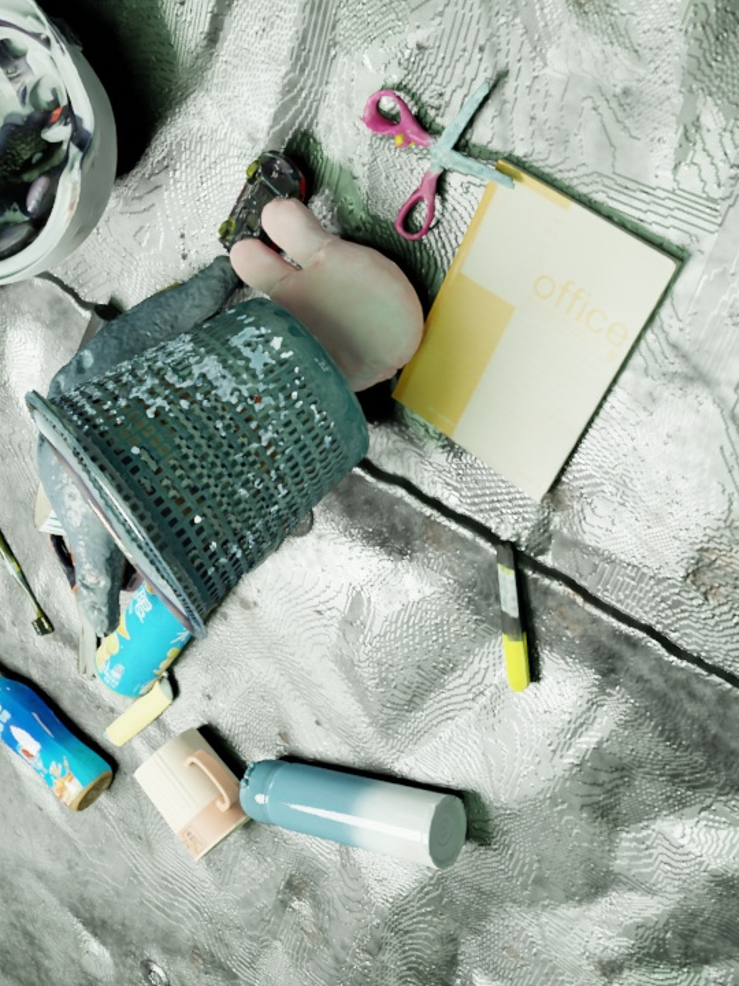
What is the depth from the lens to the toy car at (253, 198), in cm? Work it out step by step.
Opposite edges: (296, 164), (221, 245)
Actual span across the line of sight: about 8.6 cm
Apparent span = sqrt((296 - 221)^2 + (245 - 164)^2) = 110 px
Focal length: about 1260 px
Depth = focal length * actual span / apparent span = 1260 * 8.6 / 110 = 98.5 cm
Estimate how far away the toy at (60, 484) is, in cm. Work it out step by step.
Opposite edges: (223, 255), (91, 626)
Actual span across the line of sight: about 34.0 cm
Apparent span = sqrt((223 - 91)^2 + (626 - 255)^2) = 394 px
Depth = focal length * actual span / apparent span = 1260 * 34.0 / 394 = 108.7 cm
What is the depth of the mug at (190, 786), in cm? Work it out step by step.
Opposite edges: (159, 747), (229, 834)
Actual span across the line of sight: about 11.0 cm
Apparent span = sqrt((229 - 159)^2 + (834 - 747)^2) = 112 px
Depth = focal length * actual span / apparent span = 1260 * 11.0 / 112 = 123.8 cm
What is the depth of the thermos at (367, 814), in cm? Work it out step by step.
Opposite edges: (240, 787), (466, 835)
Actual span across the line of sight: about 21.0 cm
Apparent span = sqrt((466 - 240)^2 + (835 - 787)^2) = 231 px
Depth = focal length * actual span / apparent span = 1260 * 21.0 / 231 = 114.5 cm
